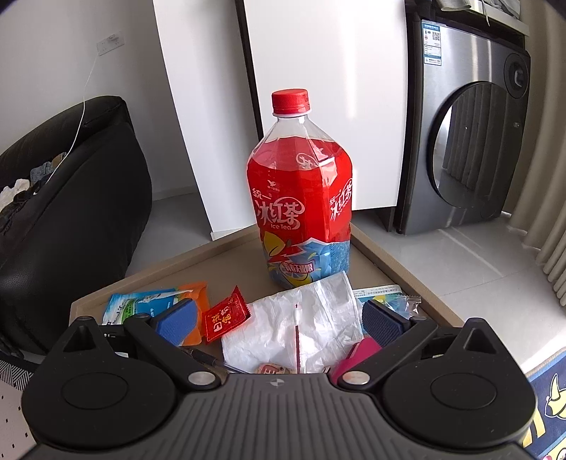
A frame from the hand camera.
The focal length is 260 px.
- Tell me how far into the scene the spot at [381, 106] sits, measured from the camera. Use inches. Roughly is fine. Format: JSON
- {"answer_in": 27}
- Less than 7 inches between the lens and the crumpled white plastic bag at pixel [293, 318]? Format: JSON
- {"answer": false}
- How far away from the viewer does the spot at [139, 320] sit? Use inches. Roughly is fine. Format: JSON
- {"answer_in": 4}
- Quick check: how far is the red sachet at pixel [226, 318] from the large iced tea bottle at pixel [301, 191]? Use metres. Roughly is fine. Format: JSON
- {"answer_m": 0.15}
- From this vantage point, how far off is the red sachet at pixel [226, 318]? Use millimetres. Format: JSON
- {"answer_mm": 263}
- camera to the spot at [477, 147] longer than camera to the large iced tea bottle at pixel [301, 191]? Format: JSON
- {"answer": true}
